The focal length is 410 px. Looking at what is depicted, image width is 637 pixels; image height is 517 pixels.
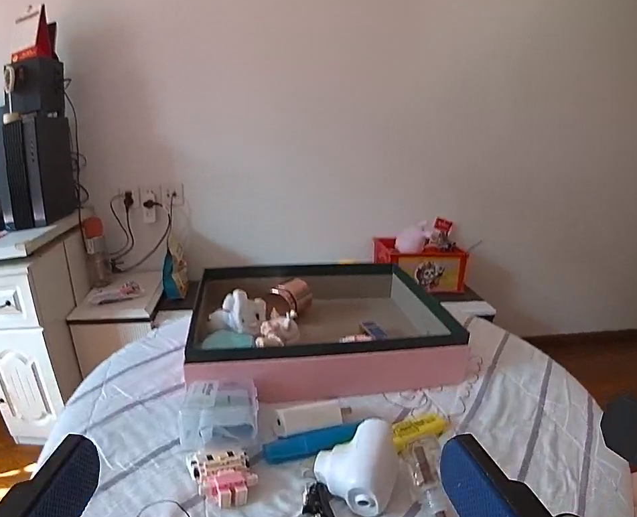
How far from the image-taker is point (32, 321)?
0.968 metres

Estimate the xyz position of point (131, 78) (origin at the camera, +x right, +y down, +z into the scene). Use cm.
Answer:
(-66.5, -69.9, 133.0)

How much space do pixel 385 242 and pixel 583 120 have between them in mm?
1250

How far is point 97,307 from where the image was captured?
1210mm

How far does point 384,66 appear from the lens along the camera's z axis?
4.854ft

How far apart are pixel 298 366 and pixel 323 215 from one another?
1256 millimetres

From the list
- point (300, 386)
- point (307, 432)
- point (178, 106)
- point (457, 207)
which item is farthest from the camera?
point (457, 207)

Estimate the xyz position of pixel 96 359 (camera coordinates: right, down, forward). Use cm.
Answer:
(-73.4, 32.1, 119.9)

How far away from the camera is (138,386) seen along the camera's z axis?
0.371 m

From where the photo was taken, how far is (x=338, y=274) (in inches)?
23.47

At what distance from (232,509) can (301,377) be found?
5.82 inches

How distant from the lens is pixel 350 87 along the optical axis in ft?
4.864

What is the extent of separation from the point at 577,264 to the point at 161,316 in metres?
1.967

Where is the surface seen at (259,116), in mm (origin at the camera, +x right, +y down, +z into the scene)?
(-204, -531, 1456)

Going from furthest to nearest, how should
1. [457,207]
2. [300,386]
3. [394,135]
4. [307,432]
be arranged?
[457,207] → [394,135] → [300,386] → [307,432]

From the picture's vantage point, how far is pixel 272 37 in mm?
1386

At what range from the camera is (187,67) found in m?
1.361

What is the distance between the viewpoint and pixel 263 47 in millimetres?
1391

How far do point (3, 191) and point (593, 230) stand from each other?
2559 mm

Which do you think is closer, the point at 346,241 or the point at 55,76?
the point at 55,76

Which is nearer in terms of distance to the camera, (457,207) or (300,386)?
(300,386)

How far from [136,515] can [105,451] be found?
0.079 metres

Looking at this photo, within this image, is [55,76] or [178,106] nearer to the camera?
[55,76]
